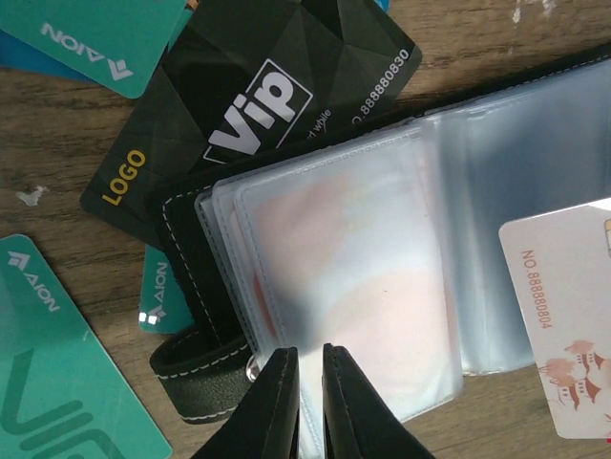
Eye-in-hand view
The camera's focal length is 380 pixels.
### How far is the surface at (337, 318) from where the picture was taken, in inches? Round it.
In this image, the depth of the surface at (337, 318) is roughly 4 inches.

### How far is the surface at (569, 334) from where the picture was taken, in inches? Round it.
In this image, the depth of the surface at (569, 334) is roughly 4 inches.

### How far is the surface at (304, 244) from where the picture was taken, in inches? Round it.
In this image, the depth of the surface at (304, 244) is roughly 4 inches.

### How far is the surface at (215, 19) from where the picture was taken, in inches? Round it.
In this image, the depth of the surface at (215, 19) is roughly 3 inches.

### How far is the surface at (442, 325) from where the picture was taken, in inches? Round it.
In this image, the depth of the surface at (442, 325) is roughly 5 inches.

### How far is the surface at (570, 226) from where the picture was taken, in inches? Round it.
In this image, the depth of the surface at (570, 226) is roughly 4 inches.

